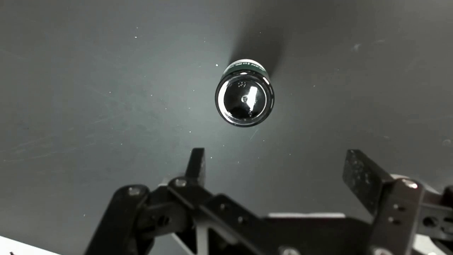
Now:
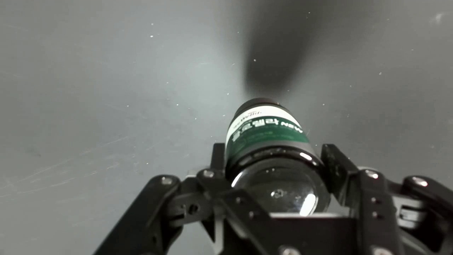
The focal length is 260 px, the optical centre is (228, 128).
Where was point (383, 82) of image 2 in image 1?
[317, 93]
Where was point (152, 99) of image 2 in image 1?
[131, 88]
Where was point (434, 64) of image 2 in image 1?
[355, 83]
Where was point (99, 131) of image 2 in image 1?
[83, 112]
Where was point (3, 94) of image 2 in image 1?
[4, 72]
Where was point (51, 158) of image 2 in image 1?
[38, 132]
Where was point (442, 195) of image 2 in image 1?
on the gripper
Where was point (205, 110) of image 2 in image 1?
[174, 102]
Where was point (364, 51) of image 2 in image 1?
[302, 67]
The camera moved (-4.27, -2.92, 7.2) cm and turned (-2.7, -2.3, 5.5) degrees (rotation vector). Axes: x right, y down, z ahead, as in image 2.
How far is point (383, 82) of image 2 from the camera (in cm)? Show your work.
Same point in image 1: (317, 93)
Lens distortion: small
Corrected for the turn = (317, 93) rotated by (2.7, 2.3, -5.5) degrees = (325, 71)
Disparity in x = 325 - 383 = -58 px
Pixels from centre = 325 - 228 = 97 px
Depth = (focal length × move right - pixels from centre × move ahead) / disparity = (260 × (-4.27) - 97 × 7.2) / (-58) = (-1110.2 - 698.4) / (-58) = -1808.6 / (-58) = 31.2 cm
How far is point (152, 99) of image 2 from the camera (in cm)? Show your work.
Same point in image 1: (131, 88)
Lens distortion: small
Corrected for the turn = (131, 88) rotated by (2.7, 2.3, -5.5) degrees = (138, 85)
Disparity in x = 138 - 152 = -14 px
Pixels from centre = 138 - 228 = -90 px
Depth = (focal length × move right - pixels from centre × move ahead) / disparity = (260 × (-4.27) - (-90) × 7.2) / (-14) = (-1110.2 - (-648)) / (-14) = -462.2 / (-14) = 33.0 cm
